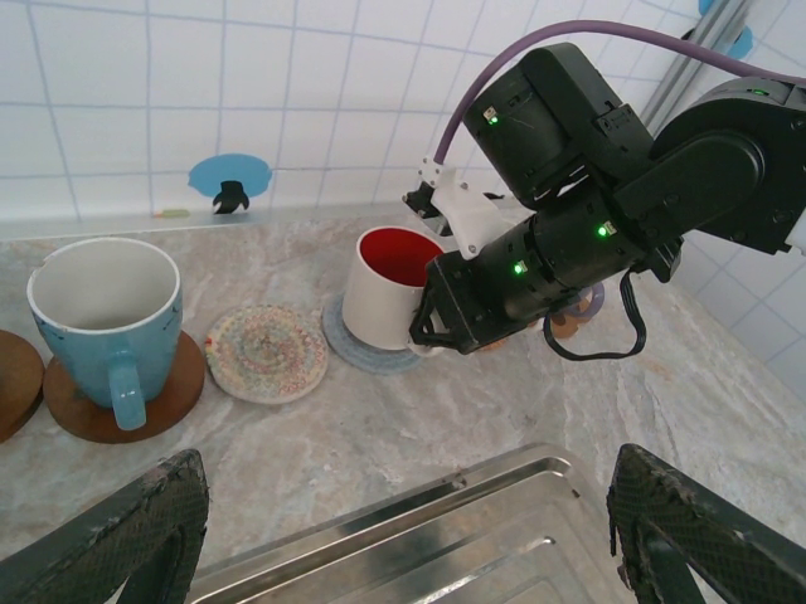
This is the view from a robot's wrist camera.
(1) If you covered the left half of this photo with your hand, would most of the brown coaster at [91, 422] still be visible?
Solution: no
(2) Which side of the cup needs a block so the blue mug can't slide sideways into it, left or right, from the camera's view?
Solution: left
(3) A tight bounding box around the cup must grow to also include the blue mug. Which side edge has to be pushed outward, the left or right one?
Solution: left
